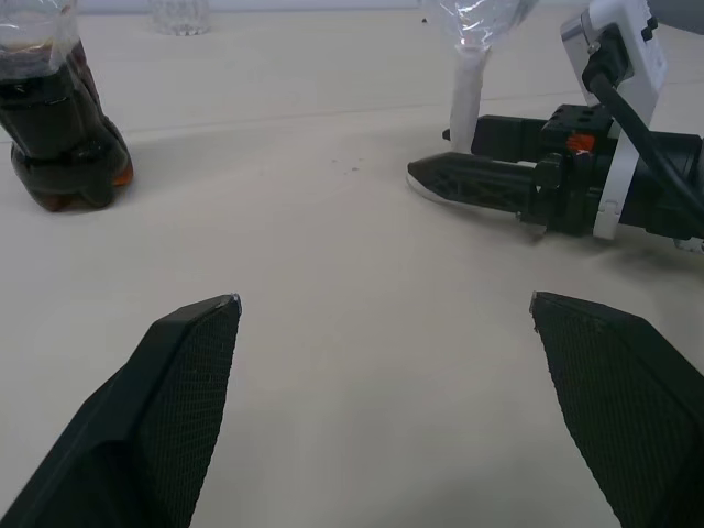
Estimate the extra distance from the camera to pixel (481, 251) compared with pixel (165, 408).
6.9 in
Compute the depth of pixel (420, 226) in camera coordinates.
9.9 in
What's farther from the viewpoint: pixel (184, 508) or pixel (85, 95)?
Pixel (85, 95)
